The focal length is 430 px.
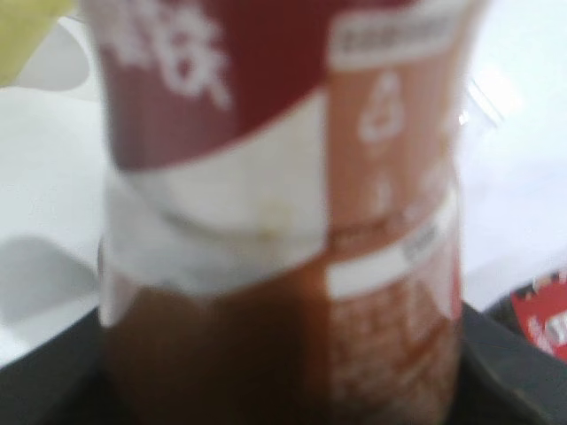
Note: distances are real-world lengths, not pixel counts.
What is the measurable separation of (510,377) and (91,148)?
0.216 metres

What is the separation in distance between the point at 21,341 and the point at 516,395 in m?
0.148

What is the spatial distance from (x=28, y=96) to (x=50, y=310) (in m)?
0.121

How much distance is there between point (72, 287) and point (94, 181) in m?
0.061

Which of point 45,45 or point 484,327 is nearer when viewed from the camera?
point 484,327

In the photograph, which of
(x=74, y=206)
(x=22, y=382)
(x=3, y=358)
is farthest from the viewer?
(x=74, y=206)

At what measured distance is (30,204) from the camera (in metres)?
0.182

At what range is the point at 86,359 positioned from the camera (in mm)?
71

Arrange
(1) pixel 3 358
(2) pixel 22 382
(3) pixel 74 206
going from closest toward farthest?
(2) pixel 22 382 < (1) pixel 3 358 < (3) pixel 74 206

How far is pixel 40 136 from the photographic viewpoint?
0.210 metres

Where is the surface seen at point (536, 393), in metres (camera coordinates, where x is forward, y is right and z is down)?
(0.062, 0.035, 0.028)

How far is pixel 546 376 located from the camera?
6.5cm

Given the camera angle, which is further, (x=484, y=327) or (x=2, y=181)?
(x=2, y=181)

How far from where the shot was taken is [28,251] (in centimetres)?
16.8

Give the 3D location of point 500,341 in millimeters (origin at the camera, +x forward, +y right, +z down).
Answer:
(76, 37, 25)

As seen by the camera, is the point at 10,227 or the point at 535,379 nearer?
the point at 535,379

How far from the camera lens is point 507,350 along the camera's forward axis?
7.3cm

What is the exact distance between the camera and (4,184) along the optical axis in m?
0.181

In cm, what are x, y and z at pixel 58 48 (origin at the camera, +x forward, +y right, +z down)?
(26.7, -13.9, -9.0)

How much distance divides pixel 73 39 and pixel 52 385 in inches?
10.90

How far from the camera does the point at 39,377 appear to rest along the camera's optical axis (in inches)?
2.59

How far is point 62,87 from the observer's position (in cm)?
24.5
